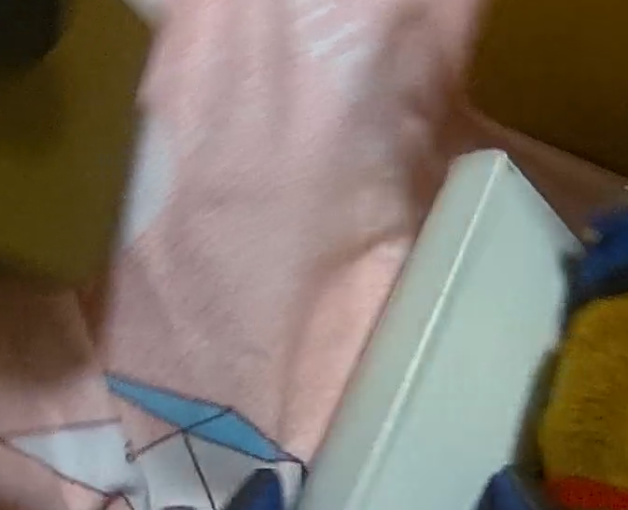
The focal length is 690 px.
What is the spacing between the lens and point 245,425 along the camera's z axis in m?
0.154

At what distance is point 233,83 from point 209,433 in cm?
8.3

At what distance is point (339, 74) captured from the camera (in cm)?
17.7

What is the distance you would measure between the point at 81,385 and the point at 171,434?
2.3cm

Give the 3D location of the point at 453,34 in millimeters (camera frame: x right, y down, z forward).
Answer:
(41, -68, 204)

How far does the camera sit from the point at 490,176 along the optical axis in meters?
0.121

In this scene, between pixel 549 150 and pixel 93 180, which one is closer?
pixel 93 180

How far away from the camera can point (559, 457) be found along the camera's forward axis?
123 mm

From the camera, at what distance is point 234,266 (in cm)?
15.6

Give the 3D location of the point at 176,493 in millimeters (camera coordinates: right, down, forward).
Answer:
(-32, 53, 148)

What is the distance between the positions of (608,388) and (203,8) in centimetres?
13.5

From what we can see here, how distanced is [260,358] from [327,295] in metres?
0.025

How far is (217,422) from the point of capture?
0.153m

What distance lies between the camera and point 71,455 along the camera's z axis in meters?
0.144

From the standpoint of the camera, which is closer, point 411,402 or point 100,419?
point 411,402

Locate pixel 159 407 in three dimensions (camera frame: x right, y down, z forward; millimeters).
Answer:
(-35, 33, 150)

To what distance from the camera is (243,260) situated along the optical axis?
157 mm

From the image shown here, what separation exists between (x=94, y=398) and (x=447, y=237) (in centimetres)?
8.5

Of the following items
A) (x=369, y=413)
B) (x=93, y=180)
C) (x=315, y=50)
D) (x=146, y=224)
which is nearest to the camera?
(x=369, y=413)

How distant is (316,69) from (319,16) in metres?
0.019

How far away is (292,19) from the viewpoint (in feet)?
0.596

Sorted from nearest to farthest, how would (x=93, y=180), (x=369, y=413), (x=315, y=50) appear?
(x=369, y=413) < (x=93, y=180) < (x=315, y=50)
